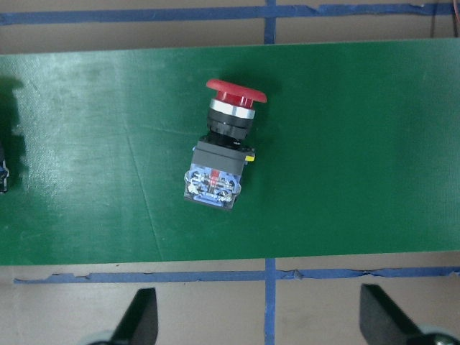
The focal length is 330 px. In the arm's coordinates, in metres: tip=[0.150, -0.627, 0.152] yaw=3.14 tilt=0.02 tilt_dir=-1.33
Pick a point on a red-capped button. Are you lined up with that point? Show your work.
Red-capped button: at (232, 93)
Going straight down, the gripper lands at: (248, 241)
Gap right in the picture ≈ -0.009 m
Gap up in the picture ≈ 0.102 m
Picture right, in the arm's axes = (cos(yaw), sin(yaw)) = (cos(3.14), sin(3.14)) = (-1.000, 0.002)
Picture up, in the arm's axes = (-sin(yaw), cos(yaw)) = (-0.002, -1.000)
Move = gap right × picture right + gap up × picture up = -0.009 × (-1.000, 0.002) + 0.102 × (-0.002, -1.000) = (0.009, -0.102) m
New position = tip + move = (0.150, -0.627) + (0.009, -0.102) = (0.159, -0.729) m
Distance to move = √(0.009² + (-0.102)²) = 0.102 m
Lined up (within 0.02 m)? 0.102 ≥ 0.02, so no
